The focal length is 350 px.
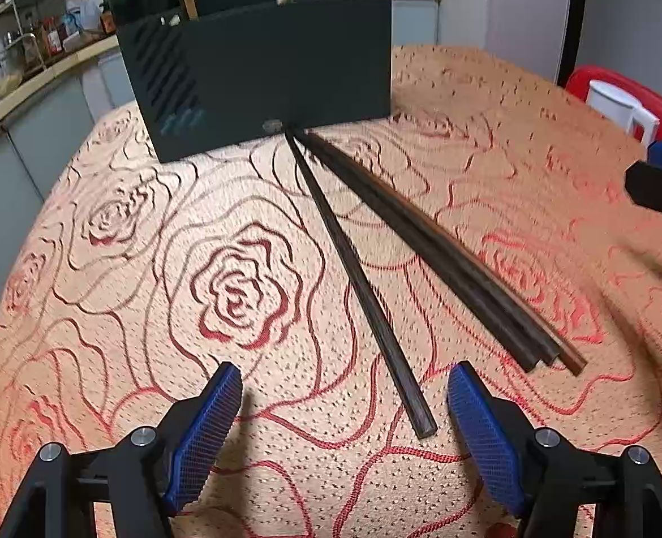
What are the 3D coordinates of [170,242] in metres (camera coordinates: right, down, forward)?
(-0.097, -0.016, 0.195)

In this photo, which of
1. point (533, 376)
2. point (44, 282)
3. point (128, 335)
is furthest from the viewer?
point (44, 282)

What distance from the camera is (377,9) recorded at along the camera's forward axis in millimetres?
208

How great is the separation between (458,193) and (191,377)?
0.18 meters

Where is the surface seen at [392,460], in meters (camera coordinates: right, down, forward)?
(0.021, 0.067, 0.108)

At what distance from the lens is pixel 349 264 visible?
168mm

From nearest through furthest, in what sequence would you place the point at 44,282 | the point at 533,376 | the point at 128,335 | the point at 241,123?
the point at 533,376 < the point at 128,335 < the point at 44,282 < the point at 241,123

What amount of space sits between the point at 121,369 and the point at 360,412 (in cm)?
11.2

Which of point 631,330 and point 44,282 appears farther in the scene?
point 44,282

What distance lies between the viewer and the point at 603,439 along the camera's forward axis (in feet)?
0.32

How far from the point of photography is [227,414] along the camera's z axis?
10.5 centimetres

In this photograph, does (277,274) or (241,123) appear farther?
(241,123)

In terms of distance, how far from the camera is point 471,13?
0.74m

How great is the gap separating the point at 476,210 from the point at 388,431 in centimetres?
13.9

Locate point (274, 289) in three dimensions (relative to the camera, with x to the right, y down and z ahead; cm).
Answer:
(-2.7, 1.0, 16.4)

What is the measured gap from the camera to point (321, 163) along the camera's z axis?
23.8 centimetres

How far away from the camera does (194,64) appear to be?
21.3 centimetres

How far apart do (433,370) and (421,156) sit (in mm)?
164

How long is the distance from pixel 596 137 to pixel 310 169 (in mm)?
305

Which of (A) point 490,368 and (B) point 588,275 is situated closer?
(A) point 490,368

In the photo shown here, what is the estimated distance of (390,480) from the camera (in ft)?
0.34

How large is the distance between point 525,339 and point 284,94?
23.9 cm

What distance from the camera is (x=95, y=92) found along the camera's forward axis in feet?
2.75
